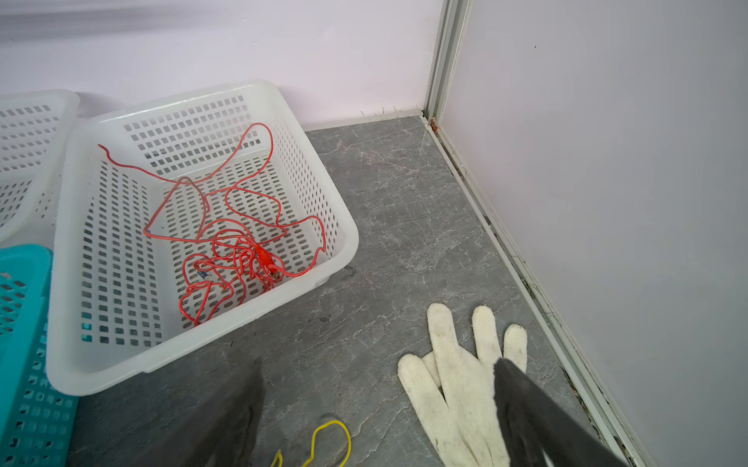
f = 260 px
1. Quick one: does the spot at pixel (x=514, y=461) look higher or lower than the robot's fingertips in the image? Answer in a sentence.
The spot at pixel (x=514, y=461) is lower in the image.
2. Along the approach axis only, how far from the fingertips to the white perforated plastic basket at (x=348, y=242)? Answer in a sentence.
Depth-wise, along the approach, the white perforated plastic basket at (x=348, y=242) lies in front of the fingers by 6.7 in.
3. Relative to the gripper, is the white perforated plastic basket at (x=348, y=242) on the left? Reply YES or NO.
YES
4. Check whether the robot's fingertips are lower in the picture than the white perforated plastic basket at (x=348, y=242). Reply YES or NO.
YES.
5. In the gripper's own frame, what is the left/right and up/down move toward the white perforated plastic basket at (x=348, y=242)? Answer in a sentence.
The in-plane displacement from the gripper axis to the white perforated plastic basket at (x=348, y=242) amounts to 1.1 in left and 1.9 in down.
